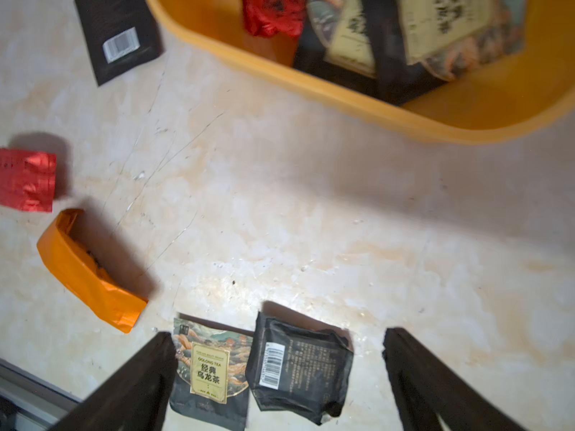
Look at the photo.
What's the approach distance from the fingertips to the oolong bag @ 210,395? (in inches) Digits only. 2.8
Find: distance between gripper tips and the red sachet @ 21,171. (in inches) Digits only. 11.8
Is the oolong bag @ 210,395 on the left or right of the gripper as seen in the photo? left
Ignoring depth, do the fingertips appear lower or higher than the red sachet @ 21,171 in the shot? lower
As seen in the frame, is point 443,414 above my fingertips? no
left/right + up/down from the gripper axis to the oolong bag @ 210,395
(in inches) left 2.6, down 6.3
